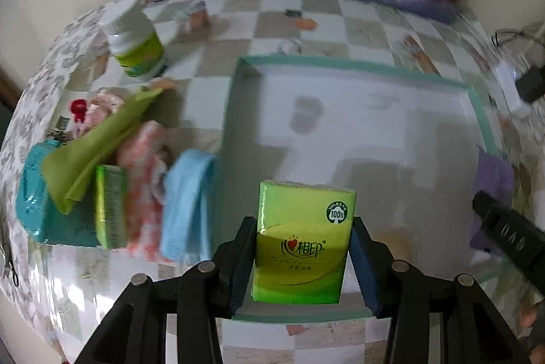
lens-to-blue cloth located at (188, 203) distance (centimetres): 13.3
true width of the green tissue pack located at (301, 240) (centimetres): 4.4
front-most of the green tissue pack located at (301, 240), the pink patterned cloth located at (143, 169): green tissue pack
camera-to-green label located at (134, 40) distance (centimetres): 17.2
